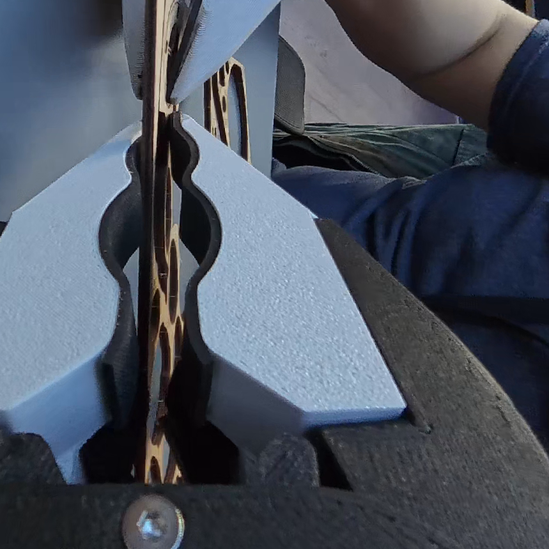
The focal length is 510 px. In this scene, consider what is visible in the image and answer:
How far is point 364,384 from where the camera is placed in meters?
0.075

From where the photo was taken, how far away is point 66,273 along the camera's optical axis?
81 millimetres

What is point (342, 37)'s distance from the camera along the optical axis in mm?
2404

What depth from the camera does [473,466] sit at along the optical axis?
7.0cm

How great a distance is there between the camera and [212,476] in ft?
0.476

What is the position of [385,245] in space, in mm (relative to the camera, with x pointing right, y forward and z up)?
(79, 420, 28)

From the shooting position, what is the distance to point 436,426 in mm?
73

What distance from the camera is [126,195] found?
0.098 metres

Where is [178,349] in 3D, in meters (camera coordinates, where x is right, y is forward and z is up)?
(-0.028, 0.147, -0.019)

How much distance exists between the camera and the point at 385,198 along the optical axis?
1.473 feet
